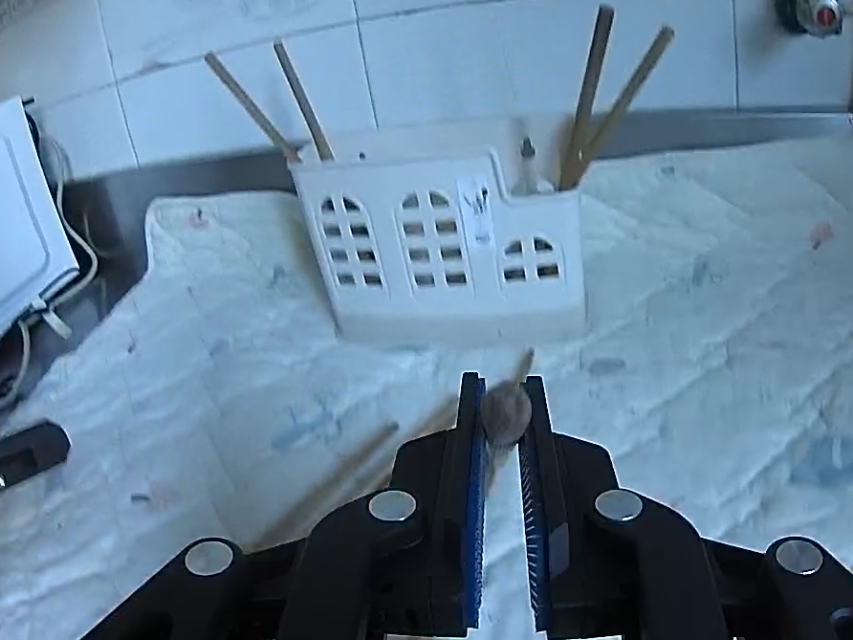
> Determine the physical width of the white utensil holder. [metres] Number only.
0.188
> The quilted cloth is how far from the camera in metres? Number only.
0.337
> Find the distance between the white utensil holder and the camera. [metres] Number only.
0.384
